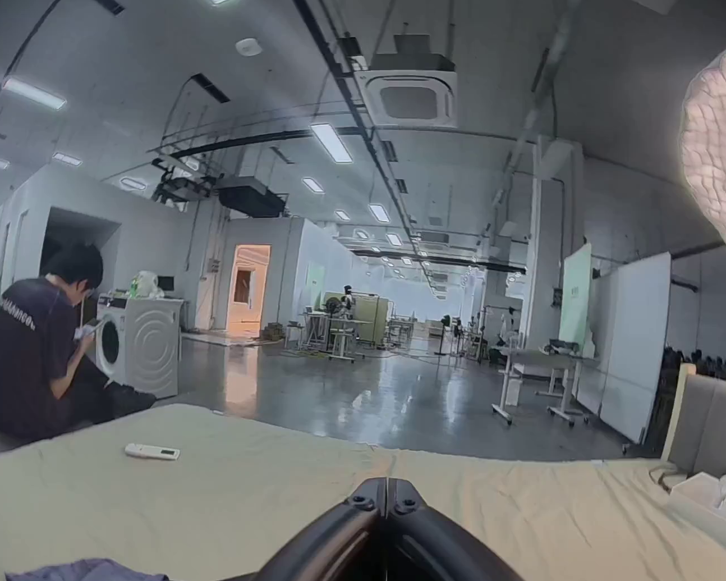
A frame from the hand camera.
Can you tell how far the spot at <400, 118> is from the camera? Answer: Close to 357.4 centimetres.
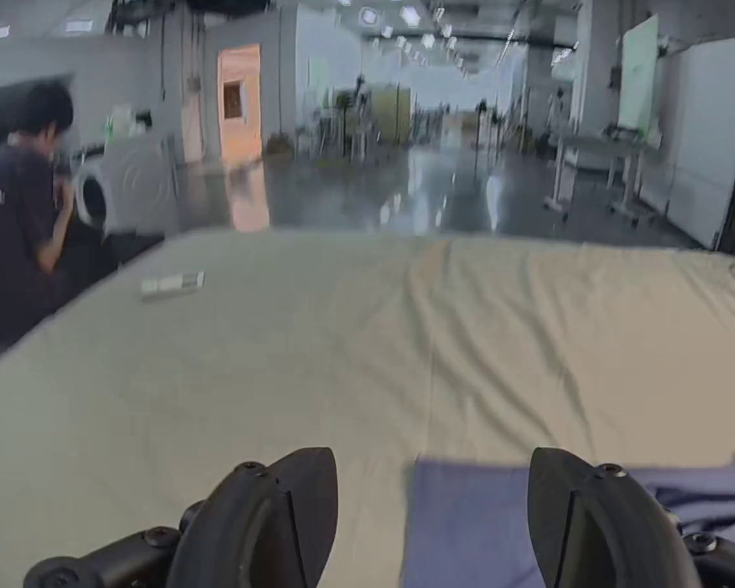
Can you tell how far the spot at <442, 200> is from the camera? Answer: Close to 349.2 centimetres.
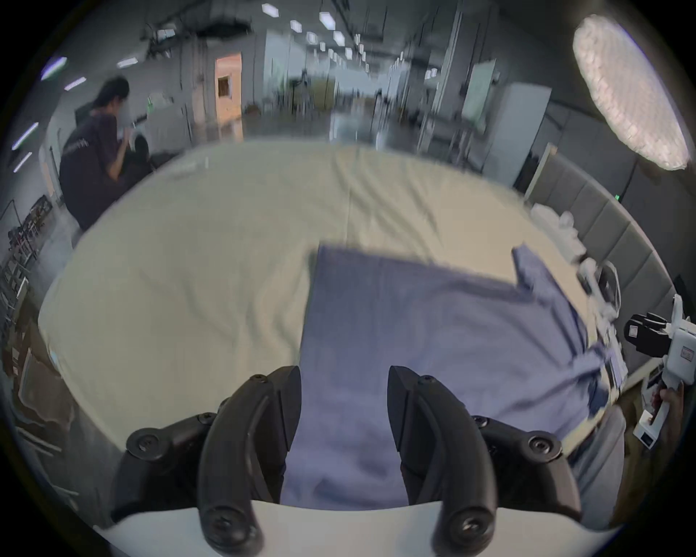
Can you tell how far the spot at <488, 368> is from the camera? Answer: Close to 22.8 centimetres.
